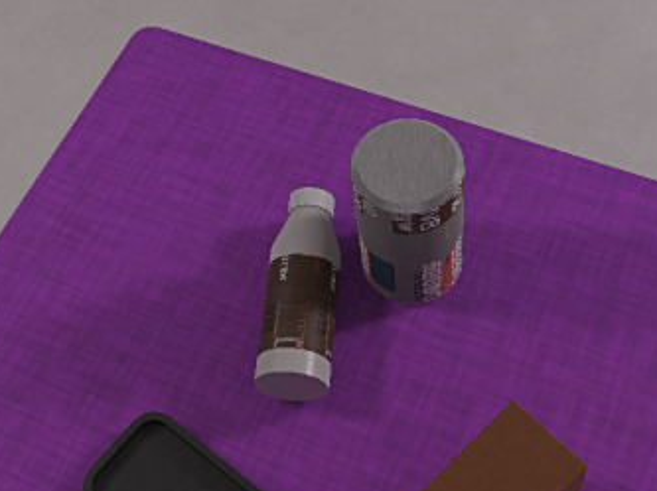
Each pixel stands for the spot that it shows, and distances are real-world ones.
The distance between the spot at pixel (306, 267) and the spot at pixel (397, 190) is 10 centimetres.
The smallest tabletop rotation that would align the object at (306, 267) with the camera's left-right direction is 85°.
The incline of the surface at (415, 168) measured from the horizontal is 0°.
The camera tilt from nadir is 30°.
